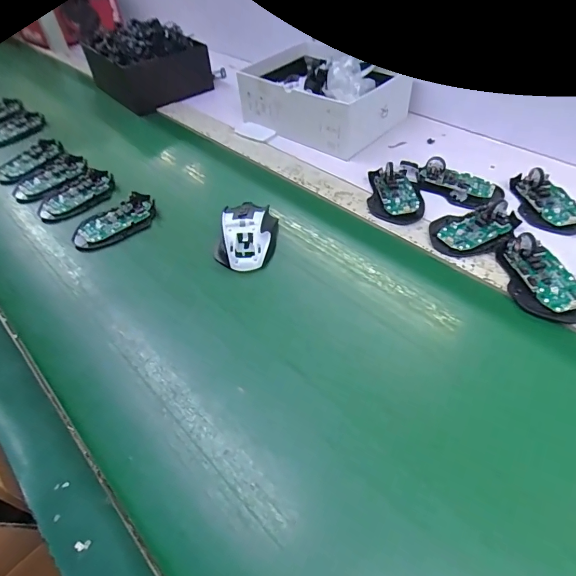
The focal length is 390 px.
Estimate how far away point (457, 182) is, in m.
0.53
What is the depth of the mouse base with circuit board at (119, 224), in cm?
53.7
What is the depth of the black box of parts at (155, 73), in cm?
82.1
